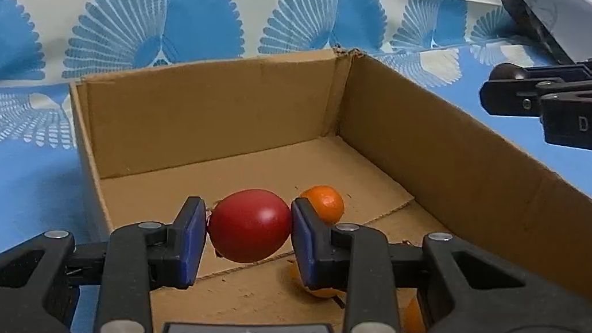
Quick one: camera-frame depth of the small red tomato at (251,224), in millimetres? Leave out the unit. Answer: 143
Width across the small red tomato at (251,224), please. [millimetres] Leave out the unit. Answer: 30
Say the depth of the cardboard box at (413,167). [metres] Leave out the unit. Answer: 0.381
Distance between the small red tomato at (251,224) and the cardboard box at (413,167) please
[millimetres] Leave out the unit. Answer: 284
